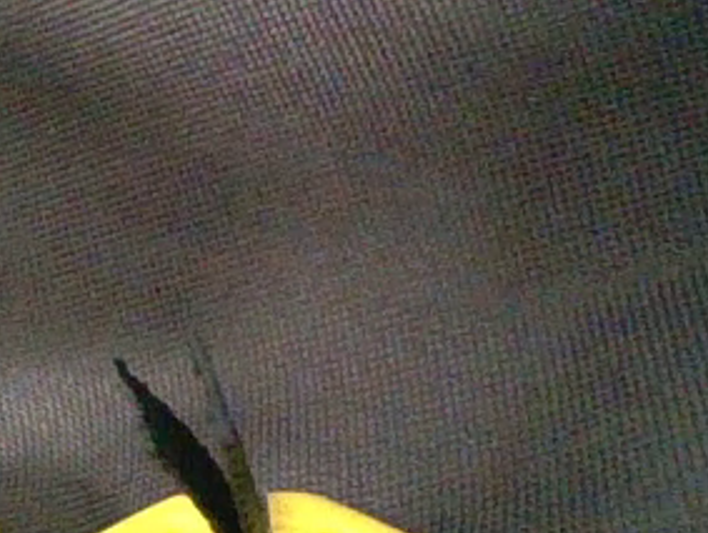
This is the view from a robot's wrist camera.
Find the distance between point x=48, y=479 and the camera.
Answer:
~13.6 cm
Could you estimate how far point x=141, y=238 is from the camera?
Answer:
~13.5 cm
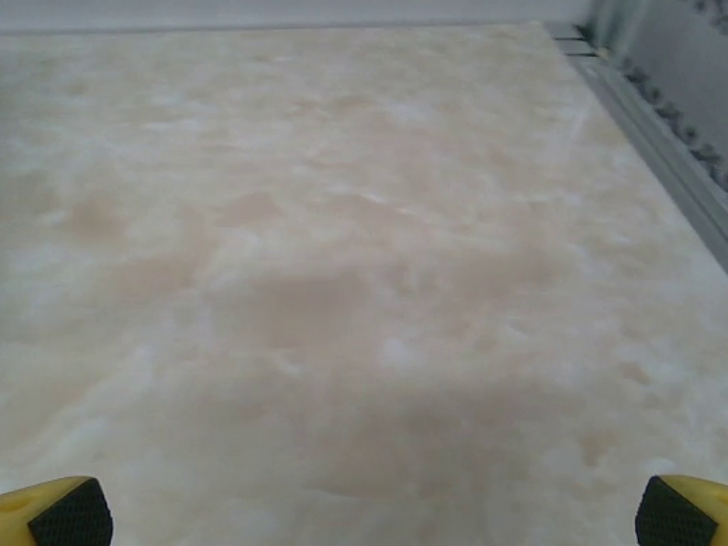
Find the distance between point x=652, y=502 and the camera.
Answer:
~8.8 cm
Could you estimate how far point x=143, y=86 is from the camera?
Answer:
~39.0 cm
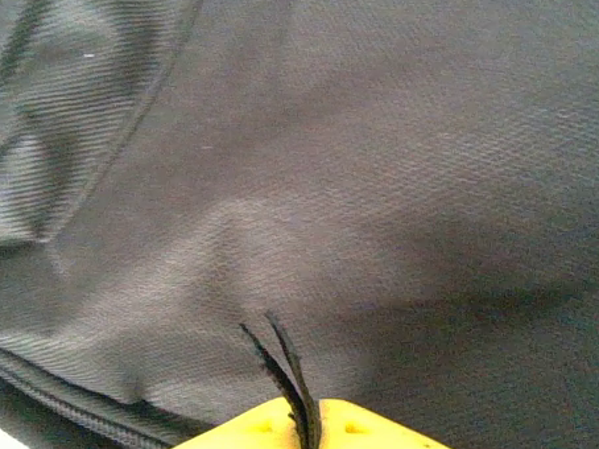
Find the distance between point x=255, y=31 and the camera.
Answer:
~12.8 cm
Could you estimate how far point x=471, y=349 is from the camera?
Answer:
~10.8 cm
